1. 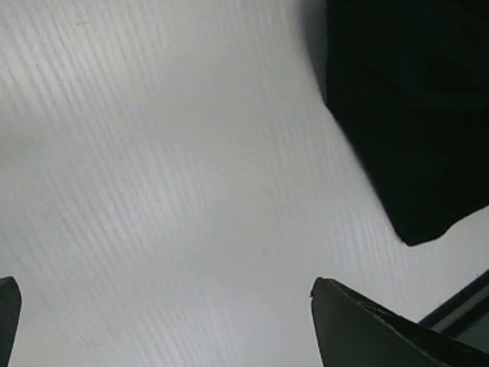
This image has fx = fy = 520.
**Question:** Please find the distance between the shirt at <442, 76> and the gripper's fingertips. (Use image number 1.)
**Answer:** 22.7 centimetres

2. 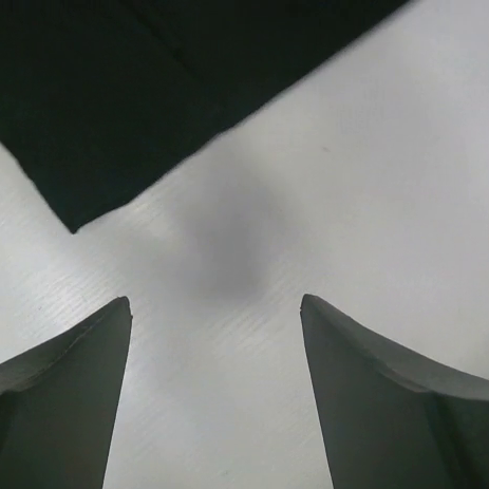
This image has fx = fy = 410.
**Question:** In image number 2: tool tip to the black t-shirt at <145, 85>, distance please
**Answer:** 14.0 centimetres

